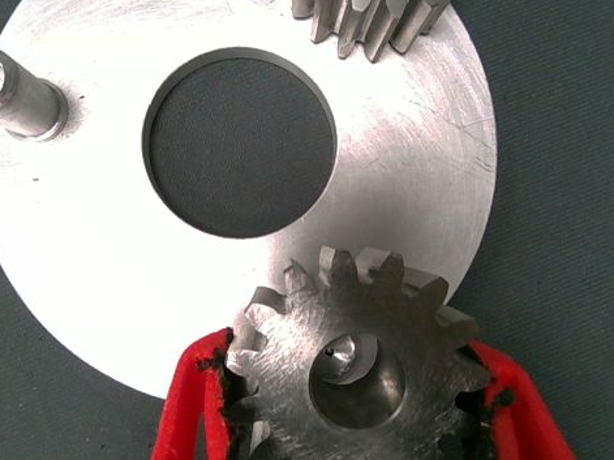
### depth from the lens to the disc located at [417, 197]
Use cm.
13.2

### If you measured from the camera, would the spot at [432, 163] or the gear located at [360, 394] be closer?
gear located at [360, 394]

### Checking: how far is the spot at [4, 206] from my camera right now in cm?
12.3

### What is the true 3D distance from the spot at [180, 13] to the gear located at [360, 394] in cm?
10.2

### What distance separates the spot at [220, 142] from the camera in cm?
13.5

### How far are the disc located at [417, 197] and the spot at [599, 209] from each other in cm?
5.5

